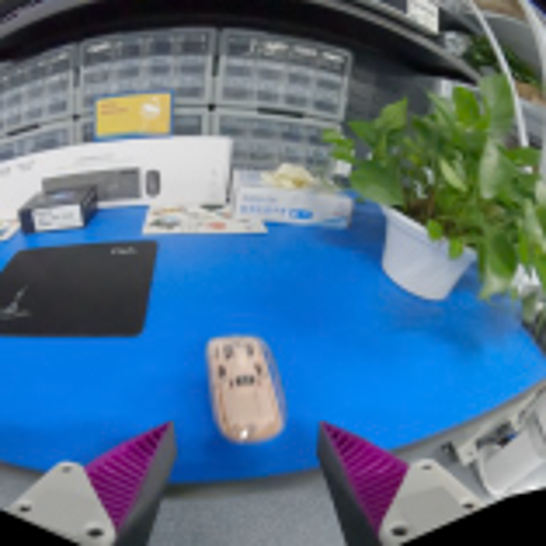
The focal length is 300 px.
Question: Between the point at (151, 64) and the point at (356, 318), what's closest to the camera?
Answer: point at (356, 318)

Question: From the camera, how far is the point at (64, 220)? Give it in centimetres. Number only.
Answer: 44.7

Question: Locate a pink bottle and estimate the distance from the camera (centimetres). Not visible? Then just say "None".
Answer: None

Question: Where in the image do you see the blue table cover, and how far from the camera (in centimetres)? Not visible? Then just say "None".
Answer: (339, 304), 38.0 cm

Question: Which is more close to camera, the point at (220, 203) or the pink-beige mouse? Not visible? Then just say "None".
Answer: pink-beige mouse

